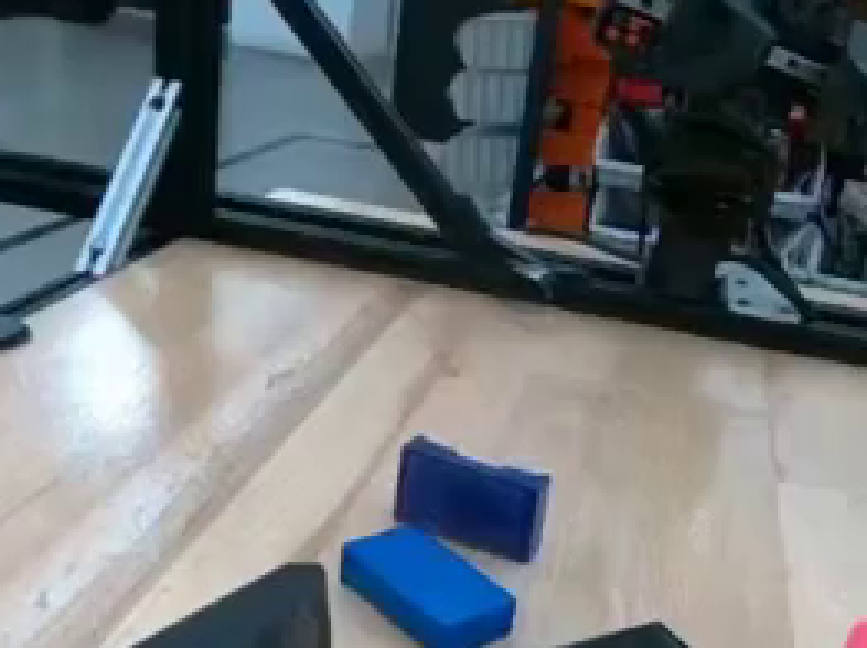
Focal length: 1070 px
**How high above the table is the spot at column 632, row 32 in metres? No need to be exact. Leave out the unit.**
0.19

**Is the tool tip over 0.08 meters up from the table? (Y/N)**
Y.

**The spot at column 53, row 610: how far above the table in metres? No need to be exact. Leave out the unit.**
0.00

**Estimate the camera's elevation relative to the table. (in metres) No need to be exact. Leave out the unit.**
0.23

